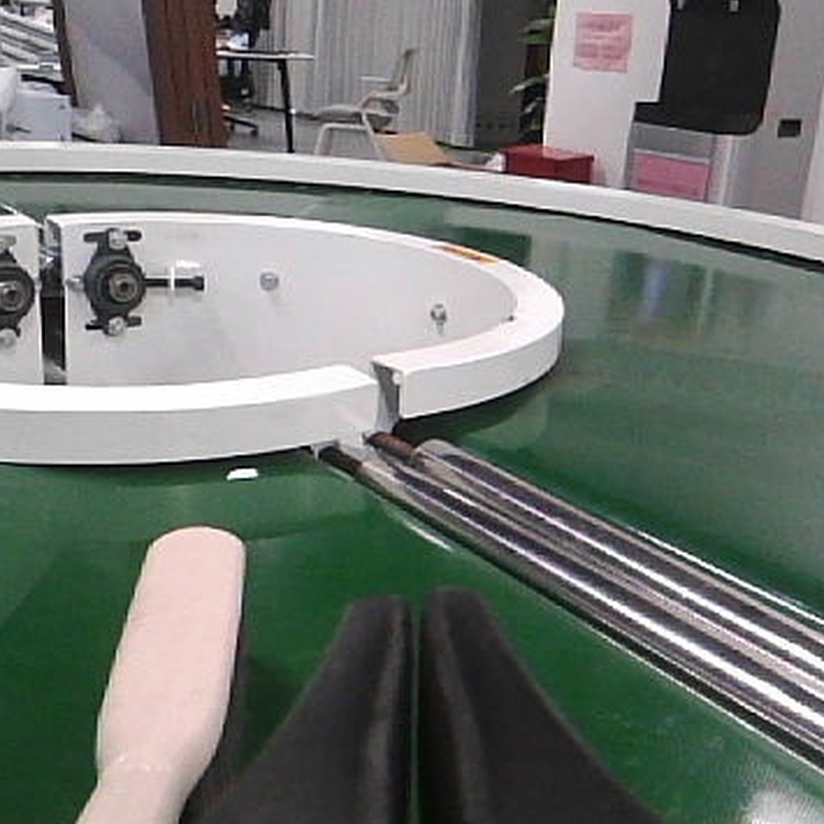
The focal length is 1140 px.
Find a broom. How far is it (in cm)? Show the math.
Location: (172, 671)
Edges: (96, 747), (199, 784)
Span in pixels = √((199 − 96)² + (784 − 747)²) = 109 px
True span ≈ 3.1 cm
Distance from the camera = focal length × true span ÷ span in pixels = 1140 × 3.1 ÷ 109 = 32.4 cm
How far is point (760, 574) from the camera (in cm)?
57.3
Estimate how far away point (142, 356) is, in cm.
114.9
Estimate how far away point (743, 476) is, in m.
0.694
